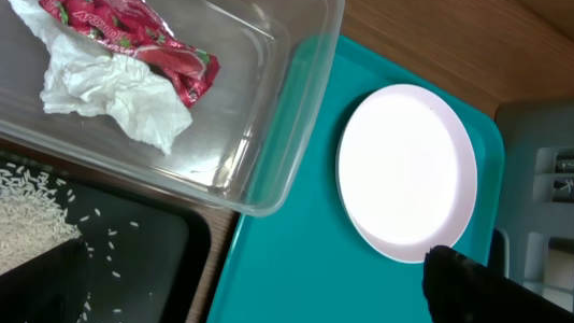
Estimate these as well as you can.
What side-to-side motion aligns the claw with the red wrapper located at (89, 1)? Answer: 122 millimeters to the left.
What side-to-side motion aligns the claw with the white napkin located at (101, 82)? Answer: 116 millimeters to the left.
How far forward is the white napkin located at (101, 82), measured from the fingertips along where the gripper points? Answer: 177 millimeters.
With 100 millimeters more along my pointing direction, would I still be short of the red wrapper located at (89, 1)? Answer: Yes.
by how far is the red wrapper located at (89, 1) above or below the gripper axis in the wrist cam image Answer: 49 millimeters up.
